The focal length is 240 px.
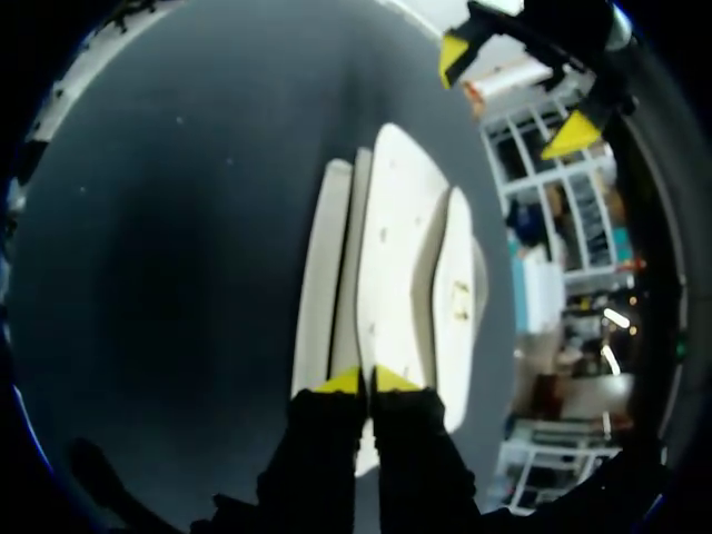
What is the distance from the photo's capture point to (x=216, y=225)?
0.115 meters

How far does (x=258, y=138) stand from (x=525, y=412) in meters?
4.302

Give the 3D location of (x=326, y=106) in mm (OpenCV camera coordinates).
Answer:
(-38, -159, 176)

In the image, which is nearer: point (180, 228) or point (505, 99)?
point (180, 228)

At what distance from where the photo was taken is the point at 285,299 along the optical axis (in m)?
0.139

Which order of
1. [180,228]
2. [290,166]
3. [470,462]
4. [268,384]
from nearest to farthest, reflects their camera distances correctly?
[180,228]
[268,384]
[290,166]
[470,462]

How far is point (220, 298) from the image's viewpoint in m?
0.113

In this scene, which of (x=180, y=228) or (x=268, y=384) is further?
(x=268, y=384)

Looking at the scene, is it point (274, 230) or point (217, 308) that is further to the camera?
point (274, 230)

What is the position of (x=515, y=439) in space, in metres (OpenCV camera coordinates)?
(1.905, 2.089, 2.064)

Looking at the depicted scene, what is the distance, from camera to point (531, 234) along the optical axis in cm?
238.8

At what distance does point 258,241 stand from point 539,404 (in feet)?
13.662

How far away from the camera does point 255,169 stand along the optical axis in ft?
0.434

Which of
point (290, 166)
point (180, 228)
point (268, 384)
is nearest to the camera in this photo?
point (180, 228)

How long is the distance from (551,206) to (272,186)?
3.052 metres

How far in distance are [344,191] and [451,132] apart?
12.40 inches

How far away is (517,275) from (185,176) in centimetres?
180.3

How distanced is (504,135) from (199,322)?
426.2 cm

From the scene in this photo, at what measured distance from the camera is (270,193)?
0.456ft

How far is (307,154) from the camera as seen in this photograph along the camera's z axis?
159mm

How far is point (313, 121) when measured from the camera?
16.5 centimetres

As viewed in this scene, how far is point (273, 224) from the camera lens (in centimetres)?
13.9

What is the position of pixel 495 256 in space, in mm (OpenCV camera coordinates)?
(227, -38, 377)
